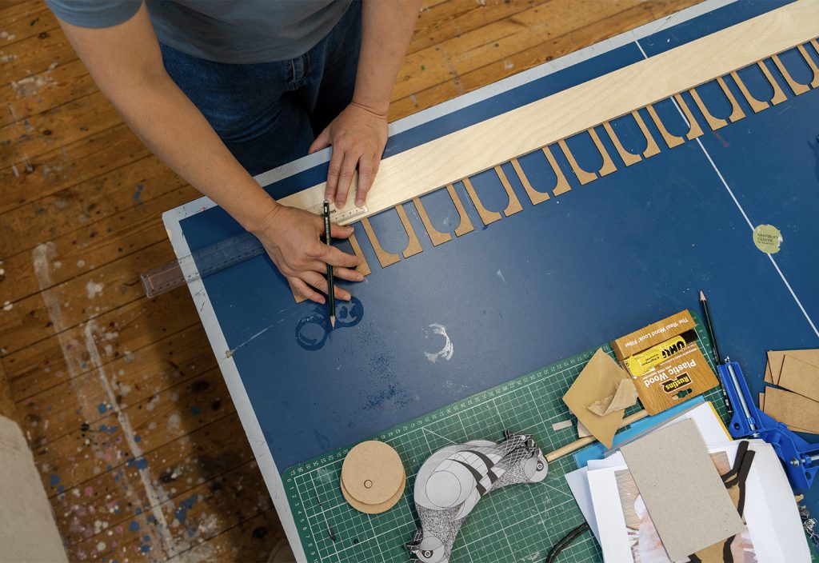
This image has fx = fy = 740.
> Need depth of the round wooden disc seen at (373,472) from the camera.
Options: 1778 mm | 1014 mm
1014 mm
> How far is the sandpaper piece seen at (596,390) from me, looking through this camera?
Options: 1955 mm | 1048 mm | 3645 mm | 6796 mm
1048 mm
> distance camera the pencil seen at (329,269)
Options: 2258 mm | 1061 mm | 4810 mm
1061 mm
> How far do you reckon the round wooden disc seen at (373,472) is from the sandpaper piece seen at (596,390)?
Options: 185 mm | 333 mm | 103 mm | 599 mm
333 mm
> Checking: how far is the point at (319,381) from my camera right now?
Options: 4216 mm | 2109 mm | 8425 mm | 1055 mm
1055 mm
> Can you estimate how far the pencil seen at (329,269) is from the point at (319,381)?
Options: 161 mm | 322 mm
161 mm
